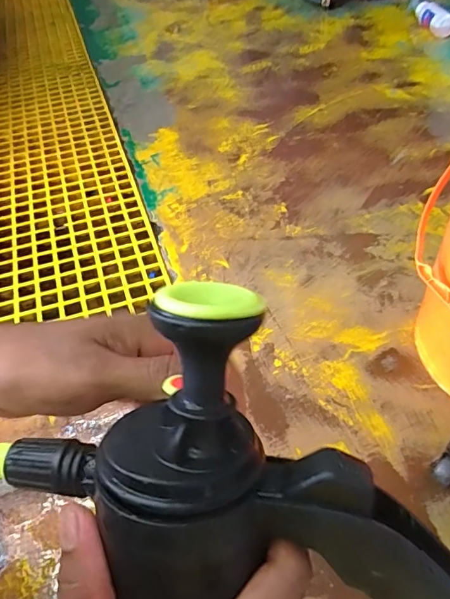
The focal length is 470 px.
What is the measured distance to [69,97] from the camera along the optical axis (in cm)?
133.0

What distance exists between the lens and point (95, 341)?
8.40 inches

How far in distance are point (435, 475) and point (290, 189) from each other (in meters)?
0.625

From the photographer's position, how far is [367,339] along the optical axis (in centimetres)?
70.8

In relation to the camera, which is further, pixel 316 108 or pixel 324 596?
pixel 316 108

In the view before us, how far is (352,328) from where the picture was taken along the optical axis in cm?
72.5

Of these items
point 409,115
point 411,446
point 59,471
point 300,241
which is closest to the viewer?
point 59,471

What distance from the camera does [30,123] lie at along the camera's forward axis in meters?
1.274

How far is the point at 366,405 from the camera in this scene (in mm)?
633

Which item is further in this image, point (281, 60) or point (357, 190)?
point (281, 60)

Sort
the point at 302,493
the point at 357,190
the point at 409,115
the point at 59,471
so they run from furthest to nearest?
the point at 409,115 → the point at 357,190 → the point at 59,471 → the point at 302,493

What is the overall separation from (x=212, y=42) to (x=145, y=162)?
73.9cm

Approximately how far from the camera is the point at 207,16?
5.893ft

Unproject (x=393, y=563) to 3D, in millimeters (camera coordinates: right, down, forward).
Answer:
(62, 97, 172)

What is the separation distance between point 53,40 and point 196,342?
1899 mm

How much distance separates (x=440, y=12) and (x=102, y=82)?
3.488ft

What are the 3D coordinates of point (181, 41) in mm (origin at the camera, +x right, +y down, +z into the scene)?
(-147, -876, 1593)

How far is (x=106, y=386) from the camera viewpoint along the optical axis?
20.2 centimetres

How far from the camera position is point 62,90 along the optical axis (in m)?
1.349

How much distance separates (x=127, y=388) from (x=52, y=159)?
1074 millimetres

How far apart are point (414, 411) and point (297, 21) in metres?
1.521

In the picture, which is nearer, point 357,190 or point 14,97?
point 357,190

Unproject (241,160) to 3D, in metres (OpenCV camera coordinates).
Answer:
(0.037, -0.317, 1.076)
